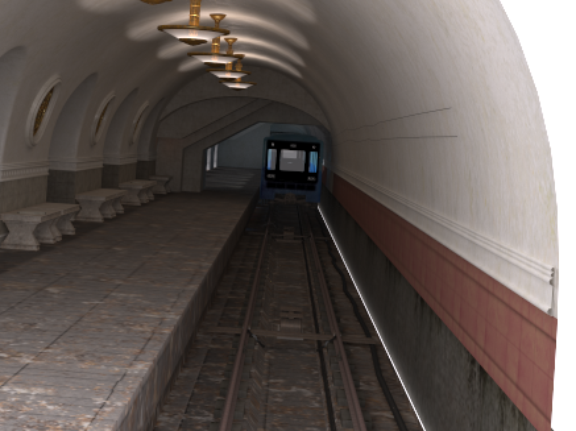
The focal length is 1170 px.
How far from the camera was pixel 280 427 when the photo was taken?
1231cm

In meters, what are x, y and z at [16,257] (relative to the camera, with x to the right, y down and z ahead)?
(-3.70, 0.58, 15.81)

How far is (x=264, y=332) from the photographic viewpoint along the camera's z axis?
58.7 ft

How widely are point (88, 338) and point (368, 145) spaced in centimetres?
1088

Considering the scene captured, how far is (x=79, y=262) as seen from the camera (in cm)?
1574

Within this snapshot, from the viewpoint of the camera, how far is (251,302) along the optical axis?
62.0 ft

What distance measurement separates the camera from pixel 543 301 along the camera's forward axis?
6.67 metres

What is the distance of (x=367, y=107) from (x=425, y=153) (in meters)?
6.21

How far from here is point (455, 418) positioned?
33.9 feet

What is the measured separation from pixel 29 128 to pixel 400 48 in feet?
27.5

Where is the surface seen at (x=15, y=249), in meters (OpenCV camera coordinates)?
(-3.95, 0.50, 16.80)

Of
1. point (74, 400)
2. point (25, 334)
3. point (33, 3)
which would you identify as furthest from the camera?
point (33, 3)

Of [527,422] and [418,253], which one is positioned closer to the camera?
[527,422]

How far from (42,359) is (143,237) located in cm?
1102

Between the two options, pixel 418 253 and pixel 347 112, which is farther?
pixel 347 112

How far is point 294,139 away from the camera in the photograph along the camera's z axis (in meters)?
41.7

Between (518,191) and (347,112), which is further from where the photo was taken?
(347,112)

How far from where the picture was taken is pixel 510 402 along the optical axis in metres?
8.03

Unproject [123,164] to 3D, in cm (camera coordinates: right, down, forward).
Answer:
(-414, -129, 2921)

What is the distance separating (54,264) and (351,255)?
11.9 meters

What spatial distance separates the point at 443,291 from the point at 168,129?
26.0m

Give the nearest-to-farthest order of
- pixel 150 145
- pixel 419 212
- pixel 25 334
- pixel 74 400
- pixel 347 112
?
pixel 74 400 → pixel 25 334 → pixel 419 212 → pixel 347 112 → pixel 150 145

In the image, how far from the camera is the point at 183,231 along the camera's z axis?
22067mm
